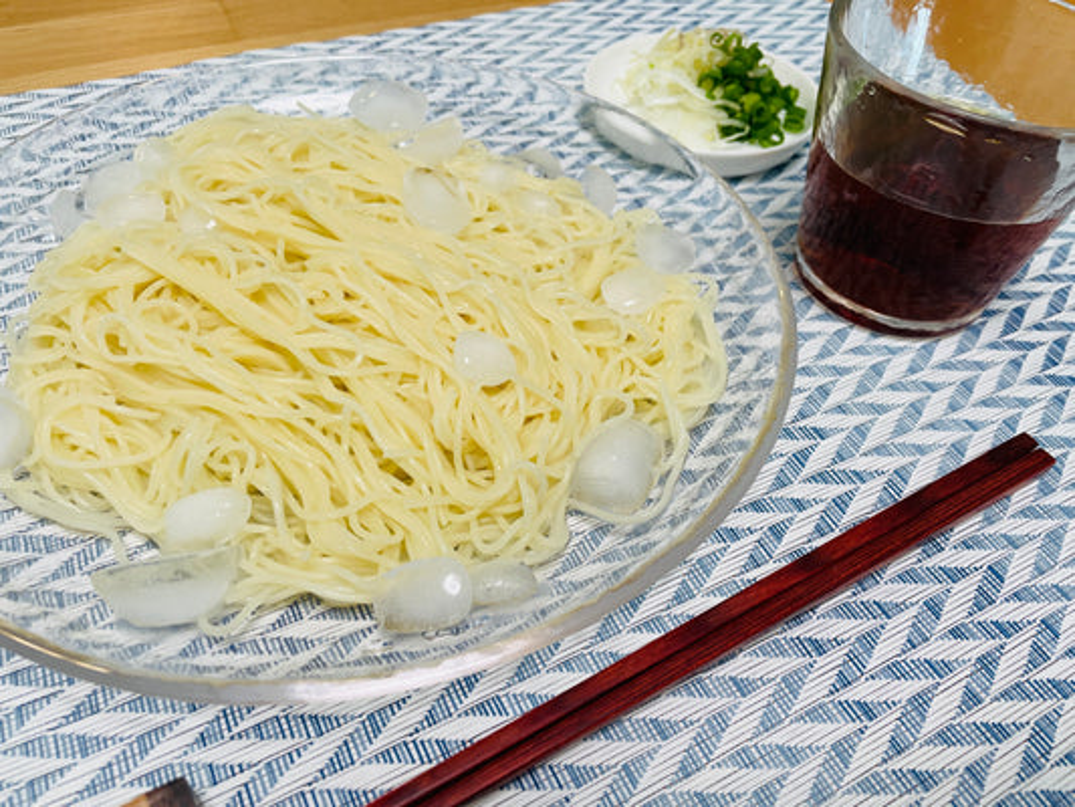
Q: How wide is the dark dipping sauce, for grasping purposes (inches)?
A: 3.1 in
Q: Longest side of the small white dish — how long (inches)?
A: 3.4 in
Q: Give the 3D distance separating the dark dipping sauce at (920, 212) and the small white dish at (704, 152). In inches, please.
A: 3.8 in
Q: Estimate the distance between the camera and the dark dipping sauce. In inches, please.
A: 15.8 in
